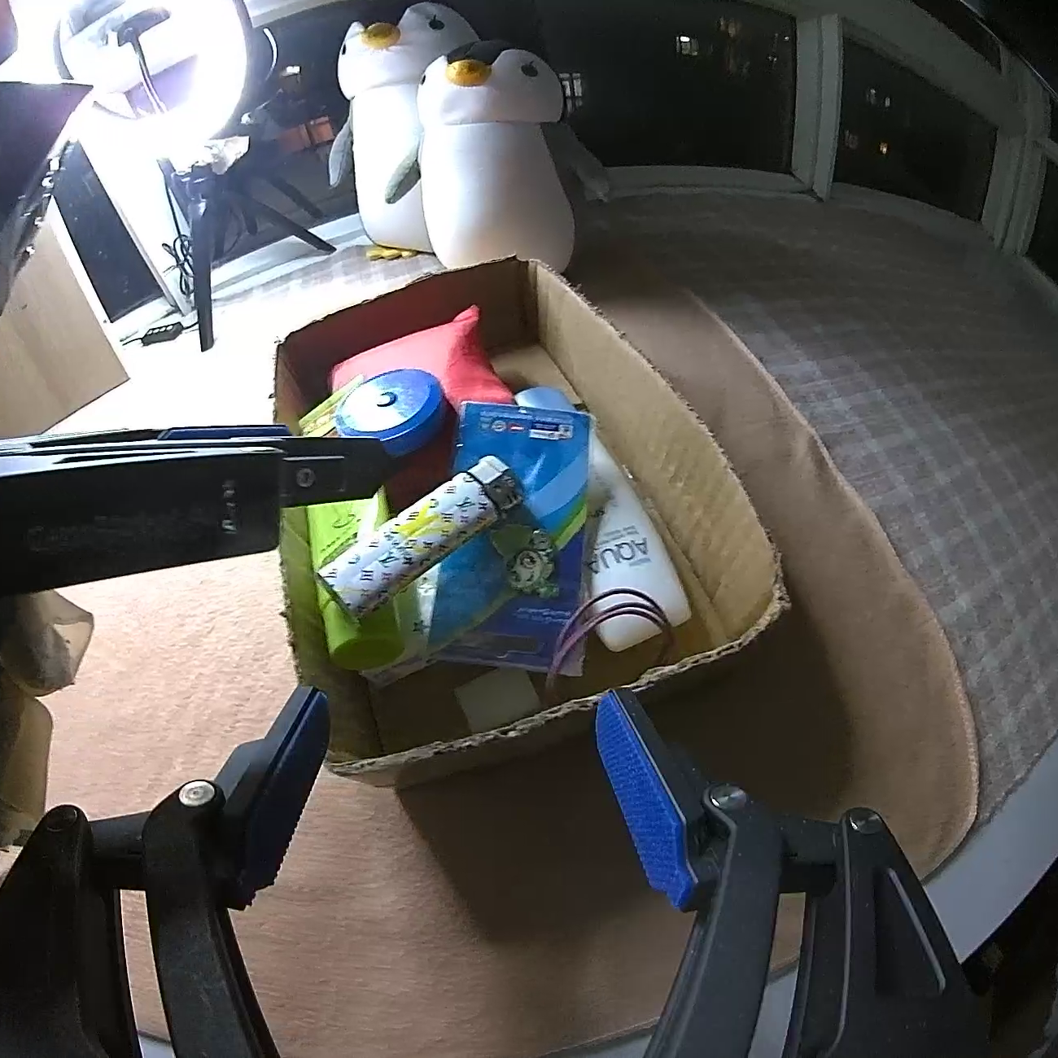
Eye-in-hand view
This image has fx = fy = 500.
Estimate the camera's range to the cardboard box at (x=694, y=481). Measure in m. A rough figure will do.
around 0.19 m
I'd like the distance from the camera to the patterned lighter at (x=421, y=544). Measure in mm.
around 169 mm
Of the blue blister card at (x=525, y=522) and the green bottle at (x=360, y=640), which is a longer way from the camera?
the blue blister card
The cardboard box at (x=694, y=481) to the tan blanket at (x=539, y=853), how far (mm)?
around 163 mm
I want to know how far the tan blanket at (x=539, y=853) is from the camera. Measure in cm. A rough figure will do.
around 17 cm
